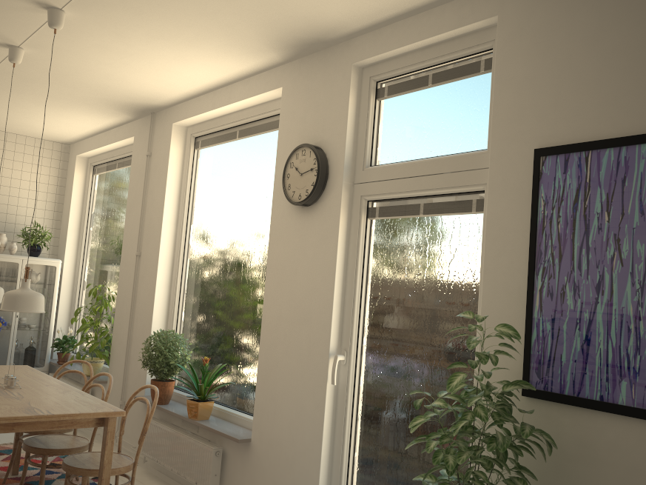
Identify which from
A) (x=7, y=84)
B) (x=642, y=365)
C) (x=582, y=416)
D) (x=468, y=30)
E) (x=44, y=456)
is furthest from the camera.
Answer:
(x=7, y=84)

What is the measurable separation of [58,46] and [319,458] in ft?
9.97

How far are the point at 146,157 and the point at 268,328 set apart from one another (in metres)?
2.47

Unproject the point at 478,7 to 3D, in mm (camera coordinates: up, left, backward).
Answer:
(1092, -721, -3031)

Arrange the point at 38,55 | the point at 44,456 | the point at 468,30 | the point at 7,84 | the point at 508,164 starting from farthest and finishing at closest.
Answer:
1. the point at 7,84
2. the point at 38,55
3. the point at 44,456
4. the point at 468,30
5. the point at 508,164

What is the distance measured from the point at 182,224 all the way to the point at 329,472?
8.49 ft

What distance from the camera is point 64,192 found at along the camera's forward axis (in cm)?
737

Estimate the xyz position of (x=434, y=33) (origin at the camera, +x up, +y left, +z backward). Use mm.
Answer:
(1030, -552, -3227)

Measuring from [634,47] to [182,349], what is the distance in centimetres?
377

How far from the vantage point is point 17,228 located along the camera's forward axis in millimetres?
7055

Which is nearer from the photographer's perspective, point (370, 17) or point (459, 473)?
point (459, 473)

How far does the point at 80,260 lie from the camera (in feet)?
23.5

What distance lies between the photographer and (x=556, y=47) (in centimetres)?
269

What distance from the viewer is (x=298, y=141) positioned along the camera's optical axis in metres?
4.01

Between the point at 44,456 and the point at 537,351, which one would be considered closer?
the point at 537,351

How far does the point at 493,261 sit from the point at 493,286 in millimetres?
105

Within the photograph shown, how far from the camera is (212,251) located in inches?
198

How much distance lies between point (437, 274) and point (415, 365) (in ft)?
1.52

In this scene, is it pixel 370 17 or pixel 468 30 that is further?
pixel 370 17

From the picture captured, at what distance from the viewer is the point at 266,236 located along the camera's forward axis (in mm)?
4483

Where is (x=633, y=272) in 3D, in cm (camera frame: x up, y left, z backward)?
(-11, -110, -232)

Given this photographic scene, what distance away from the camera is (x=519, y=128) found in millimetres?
2782

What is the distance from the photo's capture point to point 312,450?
3.59m
